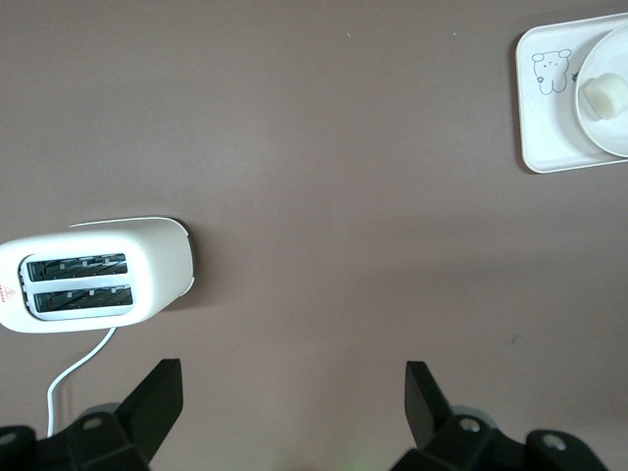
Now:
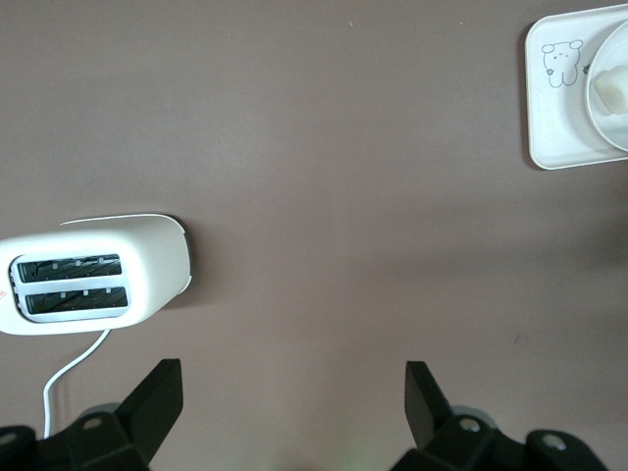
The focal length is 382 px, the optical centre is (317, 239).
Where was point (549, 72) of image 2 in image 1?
[540, 79]
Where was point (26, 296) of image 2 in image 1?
[35, 295]
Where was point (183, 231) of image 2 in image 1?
[187, 233]
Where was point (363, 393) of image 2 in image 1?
[363, 395]
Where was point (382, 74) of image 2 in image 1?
[379, 82]
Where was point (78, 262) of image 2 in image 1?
[84, 263]
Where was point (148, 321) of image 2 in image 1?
[152, 320]
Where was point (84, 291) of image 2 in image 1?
[90, 291]
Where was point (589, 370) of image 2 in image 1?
[585, 371]
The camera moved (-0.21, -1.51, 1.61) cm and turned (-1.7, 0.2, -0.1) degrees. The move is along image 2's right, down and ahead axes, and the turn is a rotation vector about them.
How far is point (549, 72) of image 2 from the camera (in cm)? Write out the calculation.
Same point in image 1: (540, 79)
Lens distortion: small
Corrected for the turn = (540, 79) rotated by (1.7, -0.2, 0.1) degrees = (541, 66)
Disparity in x = 541 − 549 = -8 px, too small to triangulate
Depth by eye ≈ 56.7 cm
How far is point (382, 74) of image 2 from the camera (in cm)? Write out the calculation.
Same point in image 1: (379, 82)
Lens distortion: small
Corrected for the turn = (379, 82) rotated by (1.7, -0.2, 0.1) degrees = (379, 69)
Disparity in y = 69 − 74 = -5 px, too small to triangulate
Depth by eye ≈ 57.4 cm
